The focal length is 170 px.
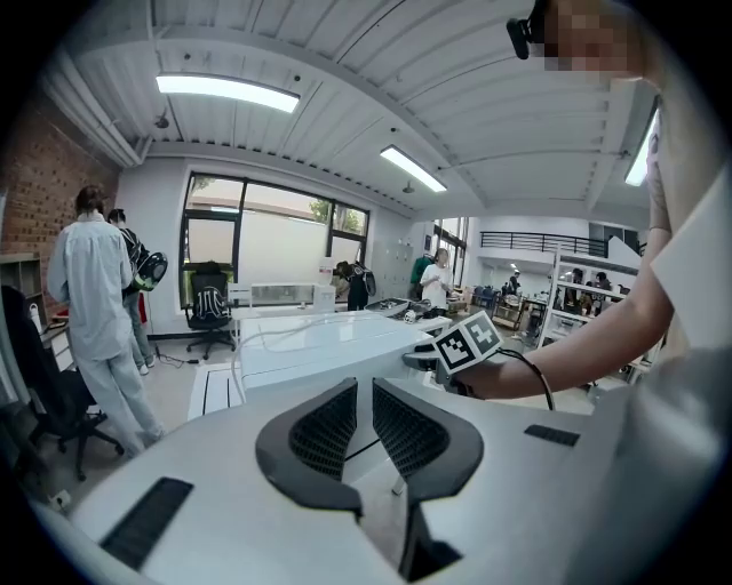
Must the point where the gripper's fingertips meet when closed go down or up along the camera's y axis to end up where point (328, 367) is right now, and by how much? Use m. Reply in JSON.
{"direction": "down", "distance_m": 0.073}

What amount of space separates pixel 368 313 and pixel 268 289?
2919mm

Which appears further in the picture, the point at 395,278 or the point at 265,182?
the point at 395,278

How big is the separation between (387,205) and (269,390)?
13.815 feet

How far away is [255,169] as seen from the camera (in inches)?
83.88

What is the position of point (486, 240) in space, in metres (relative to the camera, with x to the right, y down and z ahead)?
(3.991, -1.779, 4.873)

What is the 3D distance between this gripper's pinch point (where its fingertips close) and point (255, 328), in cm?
38.5

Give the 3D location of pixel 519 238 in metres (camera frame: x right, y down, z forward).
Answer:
(4.701, -1.715, 4.088)

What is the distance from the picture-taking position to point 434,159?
6.569 feet

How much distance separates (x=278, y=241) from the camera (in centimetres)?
287.6

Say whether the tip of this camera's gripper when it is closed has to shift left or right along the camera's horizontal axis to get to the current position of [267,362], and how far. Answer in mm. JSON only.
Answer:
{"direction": "left", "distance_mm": 176}

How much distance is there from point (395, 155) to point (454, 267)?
431.2 centimetres

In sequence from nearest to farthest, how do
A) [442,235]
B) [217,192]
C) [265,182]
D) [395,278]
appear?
[217,192], [265,182], [395,278], [442,235]

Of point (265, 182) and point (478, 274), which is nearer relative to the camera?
point (265, 182)

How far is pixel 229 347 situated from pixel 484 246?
6954mm

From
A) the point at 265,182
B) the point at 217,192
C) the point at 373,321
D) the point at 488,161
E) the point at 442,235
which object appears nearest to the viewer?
the point at 373,321

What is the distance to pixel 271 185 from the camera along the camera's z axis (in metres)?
2.539

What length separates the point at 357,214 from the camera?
3763 mm

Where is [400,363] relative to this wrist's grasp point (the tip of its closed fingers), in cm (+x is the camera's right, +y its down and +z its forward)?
(7.6, 11.2, 27.7)

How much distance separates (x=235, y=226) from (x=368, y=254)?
277.5 centimetres

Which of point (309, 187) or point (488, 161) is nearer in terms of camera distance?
point (488, 161)

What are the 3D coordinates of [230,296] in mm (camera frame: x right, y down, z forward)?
(-2021, 33, 2203)

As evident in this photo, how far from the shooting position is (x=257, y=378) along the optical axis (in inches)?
8.58

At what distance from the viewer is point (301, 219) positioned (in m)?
3.050

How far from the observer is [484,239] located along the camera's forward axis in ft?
16.182

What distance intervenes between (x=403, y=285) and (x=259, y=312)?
10.290 ft

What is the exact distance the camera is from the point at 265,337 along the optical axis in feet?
1.127
